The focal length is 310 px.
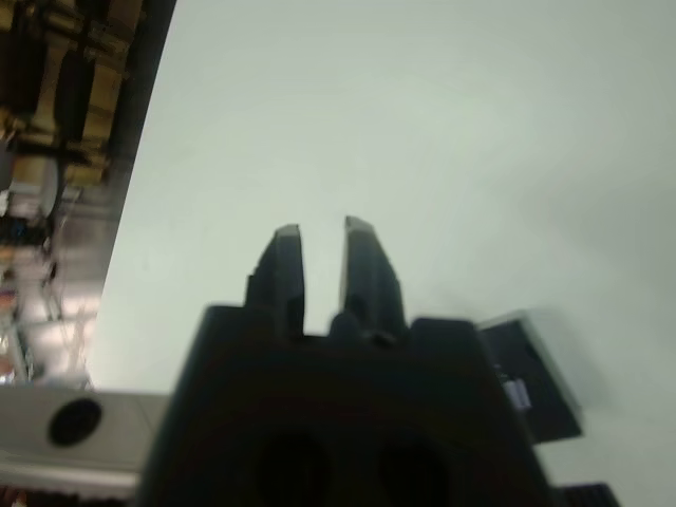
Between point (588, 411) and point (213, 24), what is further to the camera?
point (213, 24)

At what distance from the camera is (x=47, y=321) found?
299.3cm

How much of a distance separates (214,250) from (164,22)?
7.048 feet

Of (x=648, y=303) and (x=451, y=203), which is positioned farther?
(x=451, y=203)

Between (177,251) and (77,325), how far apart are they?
3.203 meters

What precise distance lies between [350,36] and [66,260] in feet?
12.110

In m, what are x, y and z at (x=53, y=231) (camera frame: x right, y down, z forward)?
(-2.783, -0.242, 3.230)

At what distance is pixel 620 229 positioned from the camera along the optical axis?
141mm

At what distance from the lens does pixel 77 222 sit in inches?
108.21

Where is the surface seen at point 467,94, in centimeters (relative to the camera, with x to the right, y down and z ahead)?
(8.6, -9.4, 18.2)

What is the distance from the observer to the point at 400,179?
20.6cm

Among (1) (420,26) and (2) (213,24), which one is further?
(2) (213,24)

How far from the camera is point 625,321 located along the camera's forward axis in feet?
0.456

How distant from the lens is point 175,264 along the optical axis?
0.379 meters

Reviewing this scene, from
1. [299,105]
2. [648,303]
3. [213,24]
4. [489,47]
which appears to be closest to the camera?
[648,303]

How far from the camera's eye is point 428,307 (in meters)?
0.194

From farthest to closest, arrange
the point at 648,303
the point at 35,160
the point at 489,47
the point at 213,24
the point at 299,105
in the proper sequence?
the point at 35,160
the point at 213,24
the point at 299,105
the point at 489,47
the point at 648,303

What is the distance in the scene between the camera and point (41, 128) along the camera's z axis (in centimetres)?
172.7

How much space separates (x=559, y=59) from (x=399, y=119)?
8.6cm

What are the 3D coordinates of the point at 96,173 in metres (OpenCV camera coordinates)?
(-1.530, -0.558, 2.131)

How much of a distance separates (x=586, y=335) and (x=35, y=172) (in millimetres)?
2596

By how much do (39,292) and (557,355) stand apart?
4.611 meters

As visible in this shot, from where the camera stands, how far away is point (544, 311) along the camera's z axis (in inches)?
6.22
